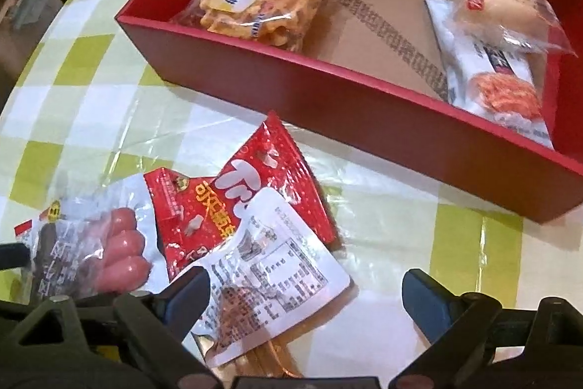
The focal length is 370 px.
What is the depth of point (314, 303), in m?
0.170
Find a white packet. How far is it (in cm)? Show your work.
Position in the image: (273, 274)
Edge pixels: (217, 247), (286, 329)
Apparent size = sqrt((286 - 217)^2 + (329 - 247)^2) = 107 px
True size: about 5.4 cm
Distance = focal length * true size / apparent size = 370 * 5.4 / 107 = 18.7 cm
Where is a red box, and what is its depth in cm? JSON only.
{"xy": [402, 126], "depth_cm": 16.2}
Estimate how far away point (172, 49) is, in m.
0.191
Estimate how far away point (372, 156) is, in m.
0.206
